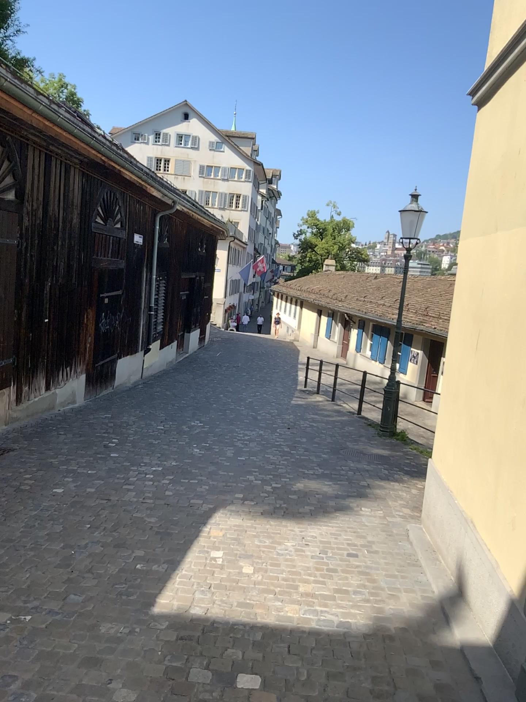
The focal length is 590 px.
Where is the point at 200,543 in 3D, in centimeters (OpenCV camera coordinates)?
(-45, 137, 416)

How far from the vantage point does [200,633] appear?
2918mm

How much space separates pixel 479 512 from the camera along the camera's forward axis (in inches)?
133

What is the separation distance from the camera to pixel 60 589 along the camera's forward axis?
3.30 m

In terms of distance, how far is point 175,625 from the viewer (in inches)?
117

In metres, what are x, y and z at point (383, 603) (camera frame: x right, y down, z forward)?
(0.70, 1.49, 3.43)

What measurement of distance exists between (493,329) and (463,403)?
673 mm

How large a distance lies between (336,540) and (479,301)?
6.61ft

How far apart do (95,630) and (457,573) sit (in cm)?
214

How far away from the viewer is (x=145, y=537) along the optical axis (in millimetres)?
4191

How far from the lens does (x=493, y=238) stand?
3.85 metres

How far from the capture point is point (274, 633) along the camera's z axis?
297 cm

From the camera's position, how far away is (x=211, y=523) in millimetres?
4555

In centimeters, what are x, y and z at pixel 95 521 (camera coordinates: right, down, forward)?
(-128, 130, 445)

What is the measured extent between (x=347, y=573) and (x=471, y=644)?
1.01 meters

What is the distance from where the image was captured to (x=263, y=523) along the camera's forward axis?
4.61m
